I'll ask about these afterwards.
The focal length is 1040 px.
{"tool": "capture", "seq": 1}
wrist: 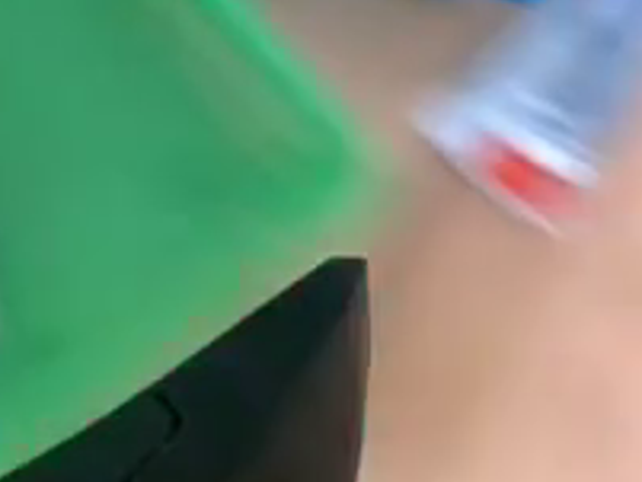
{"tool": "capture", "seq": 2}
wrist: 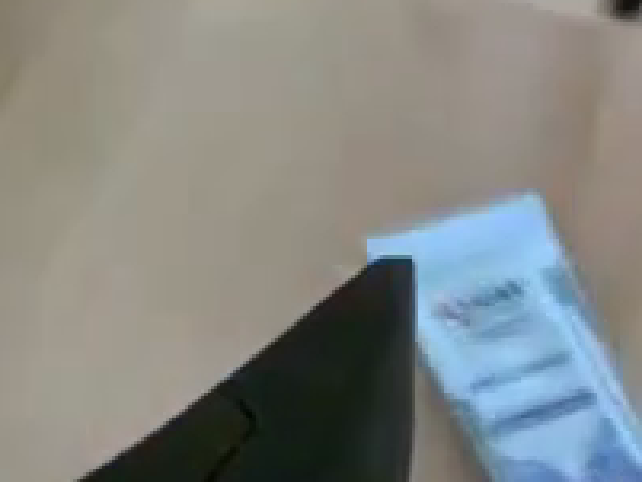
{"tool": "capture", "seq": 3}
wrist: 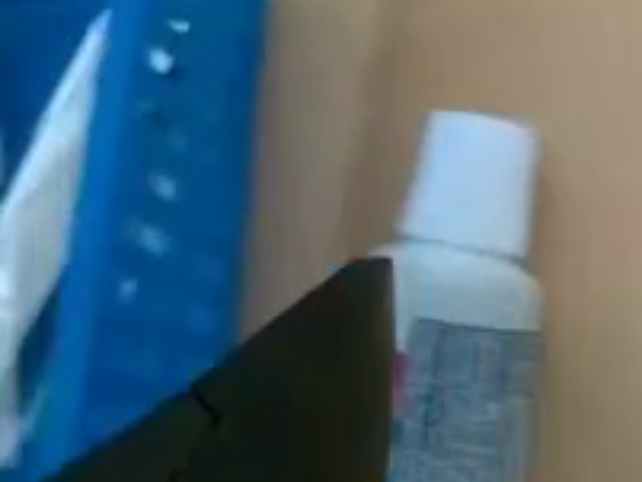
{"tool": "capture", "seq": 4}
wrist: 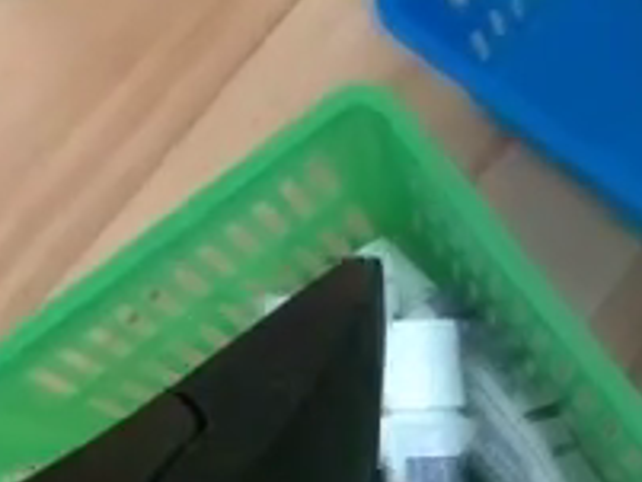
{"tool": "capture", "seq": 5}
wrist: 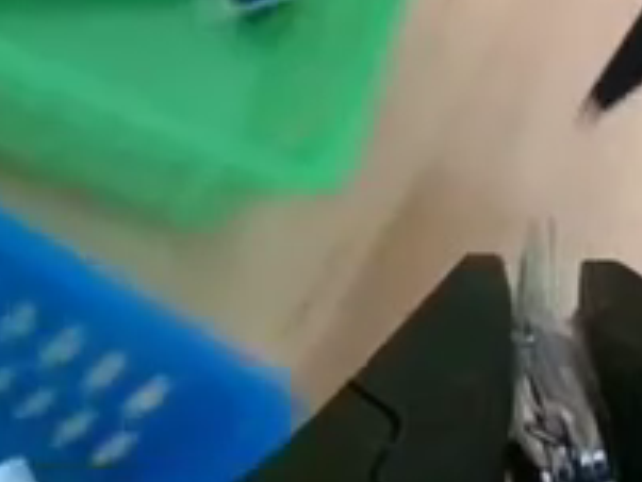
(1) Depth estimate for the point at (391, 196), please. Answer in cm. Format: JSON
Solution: {"result_cm": 22.3}
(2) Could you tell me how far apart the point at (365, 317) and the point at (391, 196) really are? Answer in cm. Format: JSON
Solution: {"result_cm": 2.8}
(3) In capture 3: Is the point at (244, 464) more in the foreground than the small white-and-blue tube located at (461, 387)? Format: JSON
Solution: {"result": true}
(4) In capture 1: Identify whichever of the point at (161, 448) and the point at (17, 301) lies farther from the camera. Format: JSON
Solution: {"result": "point at (17, 301)"}
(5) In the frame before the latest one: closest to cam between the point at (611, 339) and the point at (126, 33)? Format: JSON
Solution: {"result": "point at (611, 339)"}
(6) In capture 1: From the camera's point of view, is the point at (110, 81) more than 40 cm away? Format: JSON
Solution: {"result": false}
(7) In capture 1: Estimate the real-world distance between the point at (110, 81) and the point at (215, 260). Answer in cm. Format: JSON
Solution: {"result_cm": 4.4}
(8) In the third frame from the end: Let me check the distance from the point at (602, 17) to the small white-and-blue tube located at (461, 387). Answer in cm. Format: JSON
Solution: {"result_cm": 6.2}
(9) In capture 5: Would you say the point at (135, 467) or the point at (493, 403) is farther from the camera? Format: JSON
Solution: {"result": "point at (135, 467)"}
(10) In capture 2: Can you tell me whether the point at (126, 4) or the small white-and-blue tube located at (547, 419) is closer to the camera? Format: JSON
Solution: {"result": "small white-and-blue tube located at (547, 419)"}
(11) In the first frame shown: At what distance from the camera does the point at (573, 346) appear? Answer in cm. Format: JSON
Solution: {"result_cm": 23.8}
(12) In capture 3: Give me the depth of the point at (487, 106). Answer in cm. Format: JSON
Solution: {"result_cm": 15.7}
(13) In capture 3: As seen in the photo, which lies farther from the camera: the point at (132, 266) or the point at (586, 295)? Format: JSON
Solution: {"result": "point at (586, 295)"}
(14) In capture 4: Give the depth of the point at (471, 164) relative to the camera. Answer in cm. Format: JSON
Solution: {"result_cm": 25.9}
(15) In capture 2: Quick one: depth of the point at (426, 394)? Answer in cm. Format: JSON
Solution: {"result_cm": 19.0}
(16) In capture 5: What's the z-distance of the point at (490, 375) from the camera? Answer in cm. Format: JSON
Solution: {"result_cm": 7.9}
